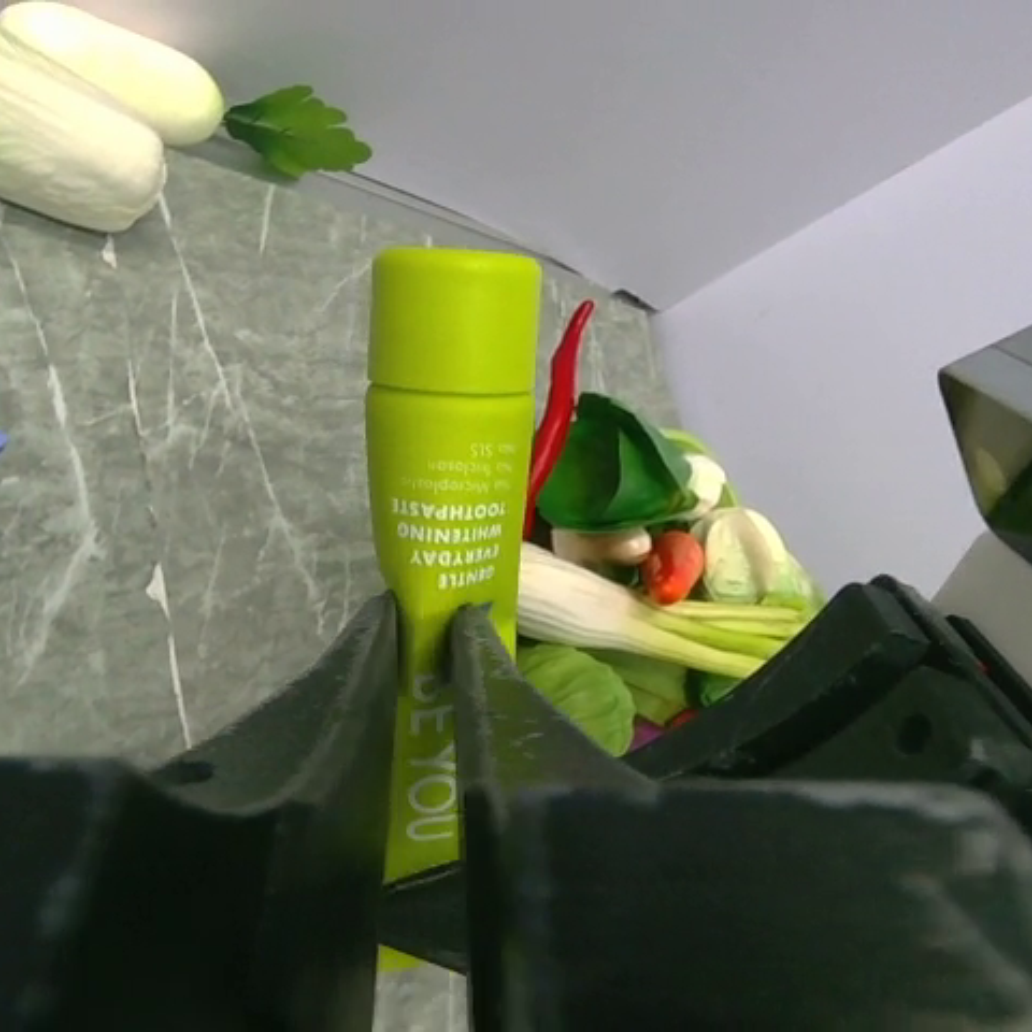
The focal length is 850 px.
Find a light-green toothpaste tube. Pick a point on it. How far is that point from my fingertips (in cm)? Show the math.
Where the fingertips would meet: at (430, 621), depth ≈ 14.9 cm
Light-green toothpaste tube: at (454, 312), depth ≈ 13.1 cm
Forward = object depth - fingertip depth = 13.1 - 14.9 = -1.8 cm
Right of the fingertips ≈ 0.4 cm
Down from the fingertips ≈ -5.0 cm
Total distance = √(forward² + right² + down²) = √((-1.8)² + 0.4² + (-5.0)²) = 5.3 cm
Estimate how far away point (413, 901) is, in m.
0.168
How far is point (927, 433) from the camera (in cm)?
76.1
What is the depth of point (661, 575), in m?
0.539
